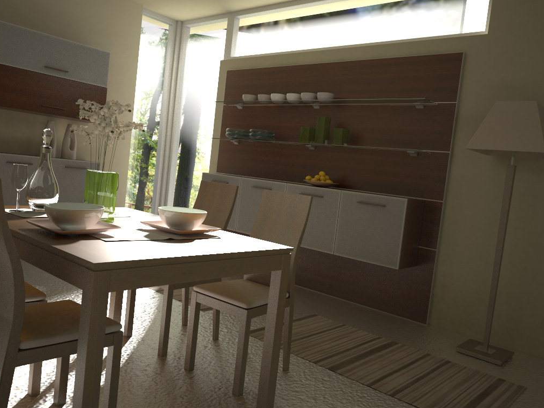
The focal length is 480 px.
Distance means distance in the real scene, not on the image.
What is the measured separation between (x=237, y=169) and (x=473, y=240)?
8.85ft

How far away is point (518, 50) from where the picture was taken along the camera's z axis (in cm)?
363

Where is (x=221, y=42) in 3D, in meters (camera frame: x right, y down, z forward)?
(-0.63, -2.01, 5.95)

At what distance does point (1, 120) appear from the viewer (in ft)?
16.0

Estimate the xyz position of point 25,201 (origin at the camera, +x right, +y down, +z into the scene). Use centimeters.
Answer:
(-249, -3, 482)

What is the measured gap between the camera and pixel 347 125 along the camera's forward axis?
14.9 feet

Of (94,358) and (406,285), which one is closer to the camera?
(94,358)

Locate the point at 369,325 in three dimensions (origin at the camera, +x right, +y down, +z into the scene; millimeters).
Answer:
(778, 968, 3827)

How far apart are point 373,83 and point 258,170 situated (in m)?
1.59

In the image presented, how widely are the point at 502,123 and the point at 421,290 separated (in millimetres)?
1538

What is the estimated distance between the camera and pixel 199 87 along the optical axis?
6202mm

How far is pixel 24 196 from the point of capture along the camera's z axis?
4.80 meters

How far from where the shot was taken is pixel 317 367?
9.37 ft

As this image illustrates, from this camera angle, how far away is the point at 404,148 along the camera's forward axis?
13.7 ft

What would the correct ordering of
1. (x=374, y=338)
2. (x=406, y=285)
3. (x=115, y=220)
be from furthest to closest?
(x=406, y=285) → (x=374, y=338) → (x=115, y=220)

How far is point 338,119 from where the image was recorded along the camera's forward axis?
182 inches

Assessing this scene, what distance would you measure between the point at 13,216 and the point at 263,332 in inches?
71.8

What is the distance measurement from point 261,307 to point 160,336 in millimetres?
706

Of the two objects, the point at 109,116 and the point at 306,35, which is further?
the point at 306,35

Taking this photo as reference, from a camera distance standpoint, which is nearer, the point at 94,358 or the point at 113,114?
the point at 94,358

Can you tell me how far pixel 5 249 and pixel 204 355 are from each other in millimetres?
1594

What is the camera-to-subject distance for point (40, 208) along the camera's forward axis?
241 centimetres

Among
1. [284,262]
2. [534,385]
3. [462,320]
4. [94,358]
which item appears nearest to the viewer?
[94,358]
